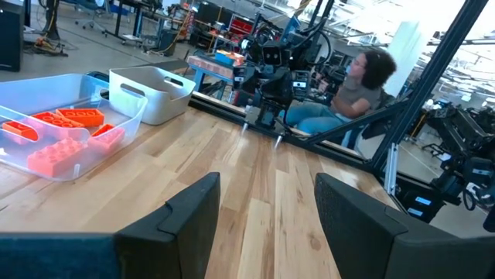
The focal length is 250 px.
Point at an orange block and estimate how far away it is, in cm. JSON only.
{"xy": [54, 160], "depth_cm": 30.0}
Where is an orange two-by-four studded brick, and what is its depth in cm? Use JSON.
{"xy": [105, 139], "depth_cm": 35.9}
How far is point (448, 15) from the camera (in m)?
3.498
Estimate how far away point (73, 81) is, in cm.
43.5
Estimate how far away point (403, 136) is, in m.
0.716
